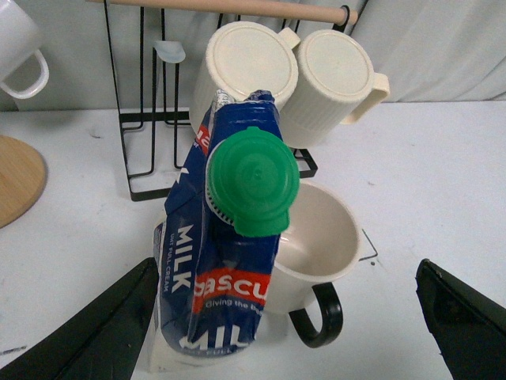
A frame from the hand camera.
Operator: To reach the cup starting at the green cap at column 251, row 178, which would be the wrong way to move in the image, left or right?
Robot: right
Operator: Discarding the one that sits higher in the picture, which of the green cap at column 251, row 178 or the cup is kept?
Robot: the green cap
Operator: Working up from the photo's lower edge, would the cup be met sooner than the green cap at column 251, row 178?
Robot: no
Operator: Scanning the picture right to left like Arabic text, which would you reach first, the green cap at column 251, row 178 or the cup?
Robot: the green cap
